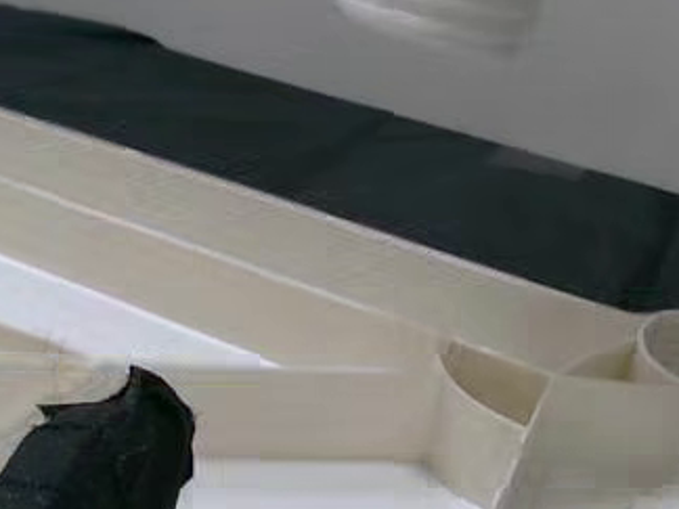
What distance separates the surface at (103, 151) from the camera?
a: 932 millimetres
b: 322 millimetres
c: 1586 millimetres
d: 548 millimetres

b

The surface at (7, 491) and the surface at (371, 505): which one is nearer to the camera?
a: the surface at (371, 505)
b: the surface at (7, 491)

b

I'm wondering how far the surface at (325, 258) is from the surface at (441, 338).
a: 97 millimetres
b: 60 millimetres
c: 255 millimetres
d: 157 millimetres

b

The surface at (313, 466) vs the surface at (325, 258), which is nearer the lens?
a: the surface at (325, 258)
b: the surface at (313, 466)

b

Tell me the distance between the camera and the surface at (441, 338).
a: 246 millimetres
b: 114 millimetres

a

